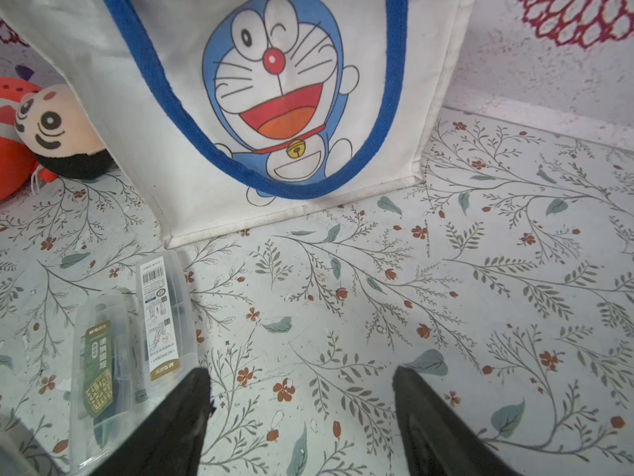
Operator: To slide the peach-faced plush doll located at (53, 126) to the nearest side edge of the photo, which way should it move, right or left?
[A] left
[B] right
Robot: [A] left
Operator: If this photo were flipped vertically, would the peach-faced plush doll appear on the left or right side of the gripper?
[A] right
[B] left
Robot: [B] left
